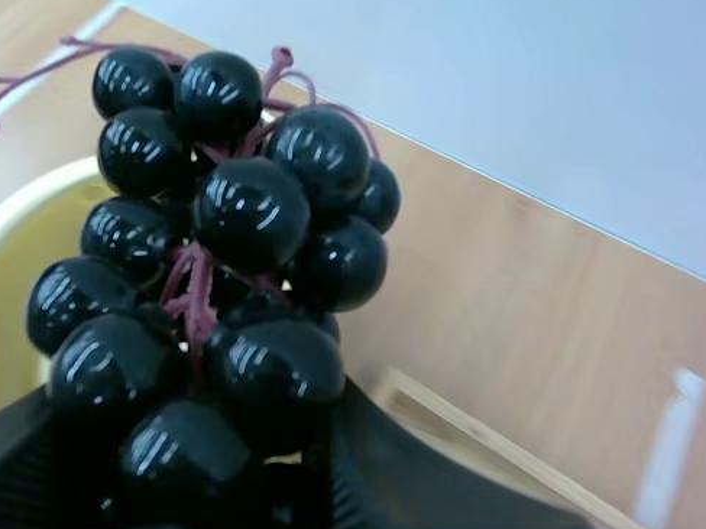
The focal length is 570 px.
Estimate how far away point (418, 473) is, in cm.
6.7
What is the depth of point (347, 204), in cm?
11.6
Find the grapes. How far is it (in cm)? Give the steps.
Pixel: (227, 236)
Edge pixels: (212, 171), (292, 257)
Size in pixels = sqrt((292 - 212)^2 + (257 - 171)^2) = 117 px
True size ≈ 2.1 cm
Distance = focal length * true size / size in pixels = 570 * 2.1 / 117 = 10.2 cm
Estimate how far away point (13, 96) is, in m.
0.405
